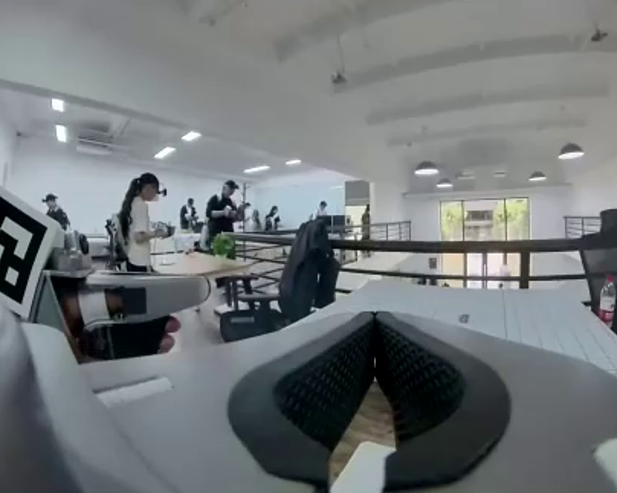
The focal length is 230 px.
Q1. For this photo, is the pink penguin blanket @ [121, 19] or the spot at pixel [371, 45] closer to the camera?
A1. Not in frame.

Q2. distance from the spot at pixel [348, 25] to the spot at pixel [423, 110]? Report lengths in m. Roughly is fine. Number only.
A2. 2.3

Q3. Tell me if the table @ [529, 318] is beyond 0.3 metres from the camera.
A3. Yes.

